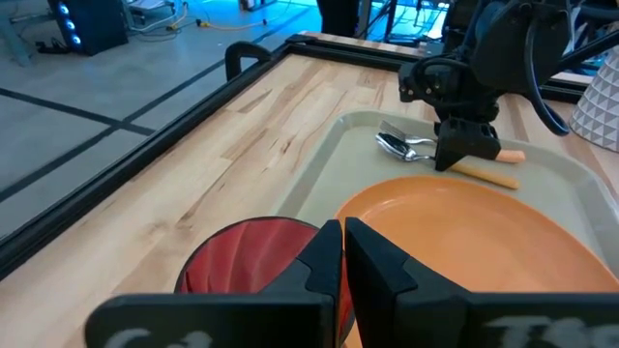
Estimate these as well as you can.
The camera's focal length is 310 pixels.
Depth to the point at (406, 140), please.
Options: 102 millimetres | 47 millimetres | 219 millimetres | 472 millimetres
472 millimetres
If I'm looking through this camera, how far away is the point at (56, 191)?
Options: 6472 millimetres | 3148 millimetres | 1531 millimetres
1531 millimetres
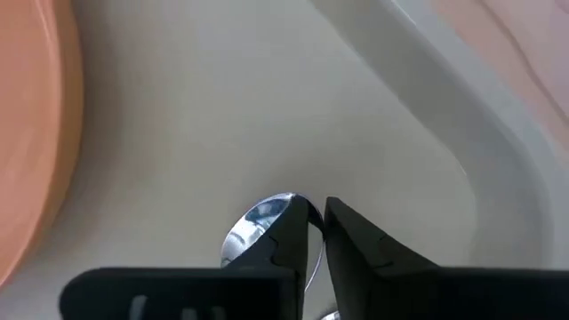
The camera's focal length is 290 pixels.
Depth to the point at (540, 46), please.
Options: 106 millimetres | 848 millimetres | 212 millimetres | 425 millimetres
106 millimetres
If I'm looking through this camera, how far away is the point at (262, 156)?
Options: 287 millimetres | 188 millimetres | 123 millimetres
123 millimetres
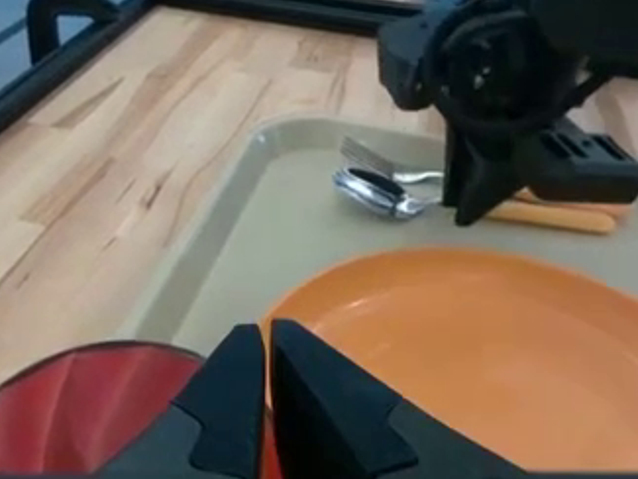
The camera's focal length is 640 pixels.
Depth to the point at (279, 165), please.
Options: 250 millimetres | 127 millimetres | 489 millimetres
489 millimetres
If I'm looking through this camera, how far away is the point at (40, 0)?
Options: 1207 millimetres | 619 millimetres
619 millimetres
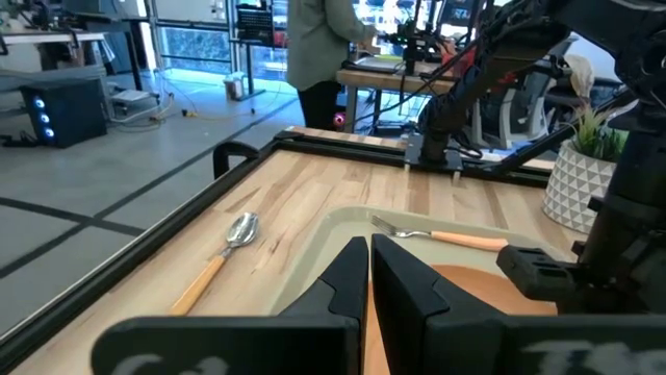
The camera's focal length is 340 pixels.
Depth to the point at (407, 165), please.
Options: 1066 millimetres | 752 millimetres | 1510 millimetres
752 millimetres
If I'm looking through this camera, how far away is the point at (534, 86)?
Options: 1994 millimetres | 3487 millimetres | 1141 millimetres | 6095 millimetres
1994 millimetres
